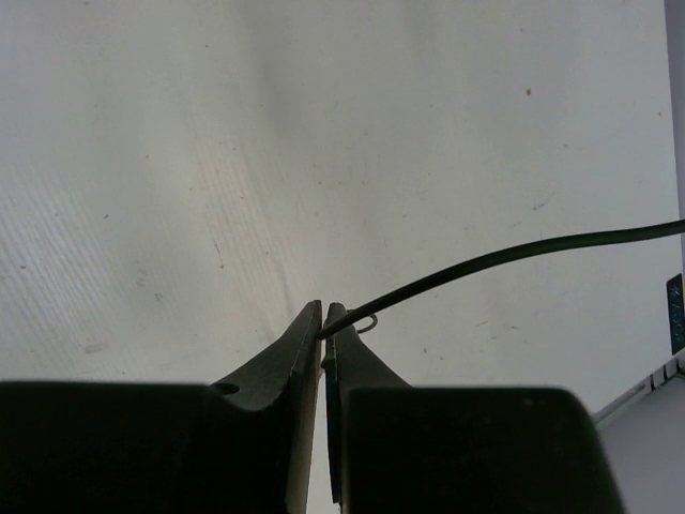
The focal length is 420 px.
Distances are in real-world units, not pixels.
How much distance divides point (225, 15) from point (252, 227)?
0.485ft

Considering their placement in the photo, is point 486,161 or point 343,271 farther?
point 486,161

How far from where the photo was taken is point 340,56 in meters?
0.324

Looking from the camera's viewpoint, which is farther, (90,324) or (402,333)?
(402,333)

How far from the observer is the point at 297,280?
0.333 metres

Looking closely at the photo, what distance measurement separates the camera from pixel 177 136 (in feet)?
0.937

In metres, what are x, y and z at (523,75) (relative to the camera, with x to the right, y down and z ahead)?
(0.172, -0.179, 0.395)

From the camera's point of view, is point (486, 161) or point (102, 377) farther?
point (486, 161)

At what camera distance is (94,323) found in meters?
0.280

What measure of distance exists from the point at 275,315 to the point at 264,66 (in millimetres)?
185

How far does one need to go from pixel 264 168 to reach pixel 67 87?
5.17 inches

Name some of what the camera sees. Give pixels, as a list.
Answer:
- cable (514, 255)

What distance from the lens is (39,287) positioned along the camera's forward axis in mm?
265

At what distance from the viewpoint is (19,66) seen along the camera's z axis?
0.247 metres

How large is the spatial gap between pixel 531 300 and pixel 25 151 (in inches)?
17.59

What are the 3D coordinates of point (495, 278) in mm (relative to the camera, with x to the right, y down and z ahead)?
(151, 15, 414)

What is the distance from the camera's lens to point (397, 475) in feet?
0.101

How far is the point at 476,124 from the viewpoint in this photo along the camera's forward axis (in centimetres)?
38.2
